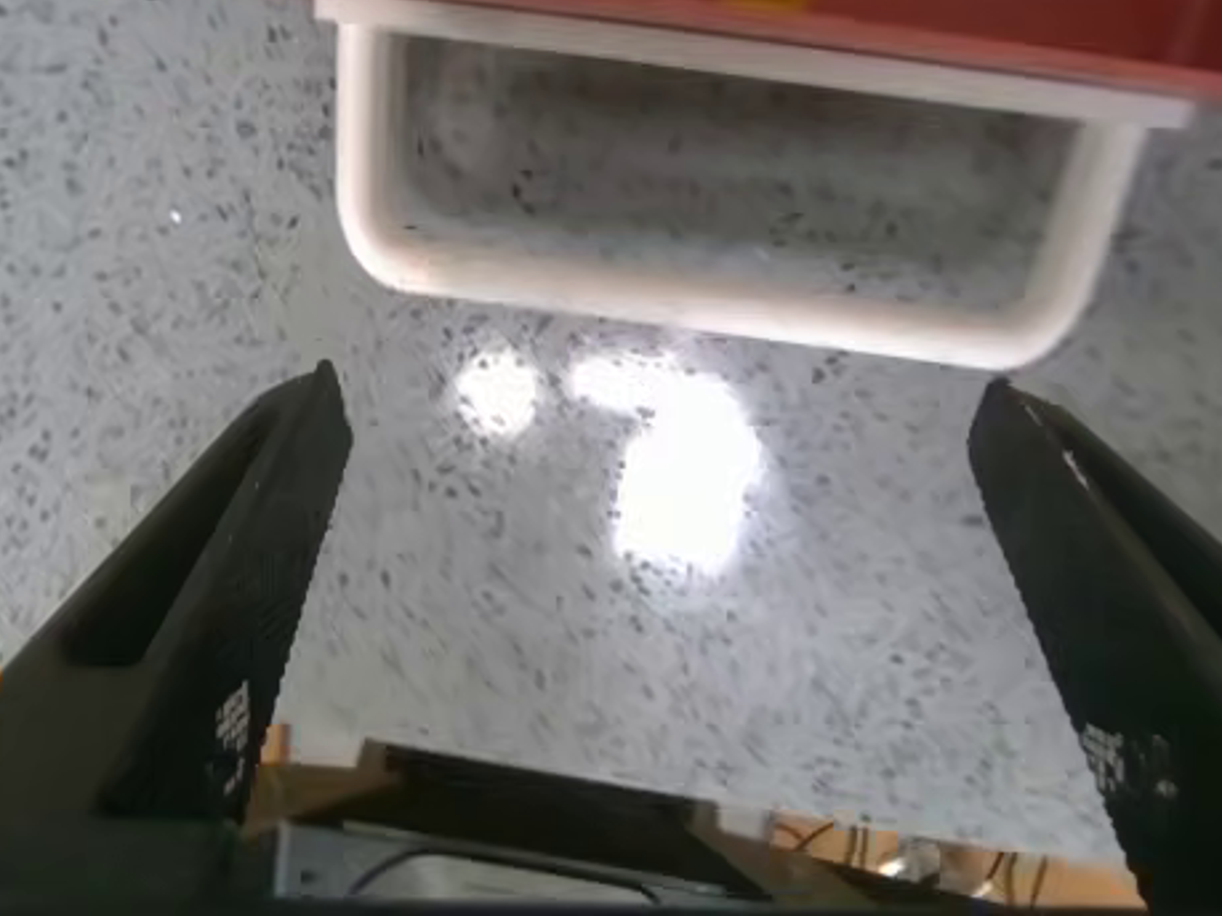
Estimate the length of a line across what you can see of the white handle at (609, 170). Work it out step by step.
Physical size ≈ 14.9 cm
Endpoints: (337, 134), (1108, 236)
Size in the image = √((1108 − 337)² + (236 − 134)²) = 778 px
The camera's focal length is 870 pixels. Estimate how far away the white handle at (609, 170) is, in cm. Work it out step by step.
Distance = focal length × physical size / size in the image = 870 × 14.9 / 778 = 16.7 cm
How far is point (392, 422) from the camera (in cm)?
22.8
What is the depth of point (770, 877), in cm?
34.4
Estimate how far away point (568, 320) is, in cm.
21.6
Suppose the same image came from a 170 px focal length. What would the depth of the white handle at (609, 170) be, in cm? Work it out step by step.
Distance = focal length × physical size / size in the image = 170 × 14.9 / 778 = 3.3 cm
